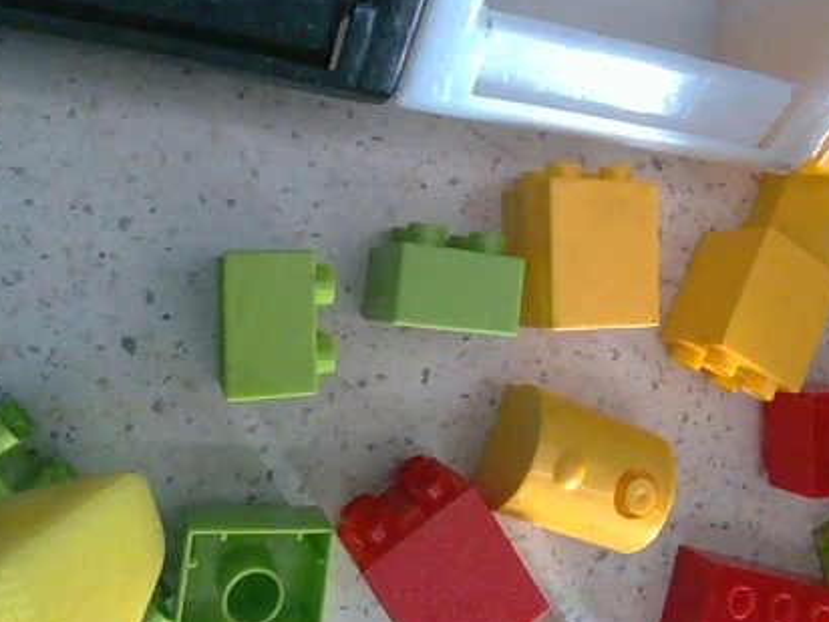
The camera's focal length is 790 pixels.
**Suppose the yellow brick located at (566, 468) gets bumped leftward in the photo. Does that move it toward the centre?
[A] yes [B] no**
A

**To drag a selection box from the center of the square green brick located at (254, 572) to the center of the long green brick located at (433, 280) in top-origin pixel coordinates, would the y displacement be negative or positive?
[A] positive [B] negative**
B

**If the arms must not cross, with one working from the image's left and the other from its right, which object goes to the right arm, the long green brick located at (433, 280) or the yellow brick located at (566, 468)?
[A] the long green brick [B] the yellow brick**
B

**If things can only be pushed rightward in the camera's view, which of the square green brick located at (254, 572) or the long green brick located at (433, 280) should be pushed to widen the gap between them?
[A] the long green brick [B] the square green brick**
A

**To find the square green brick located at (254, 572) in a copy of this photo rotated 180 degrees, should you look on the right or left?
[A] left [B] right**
B

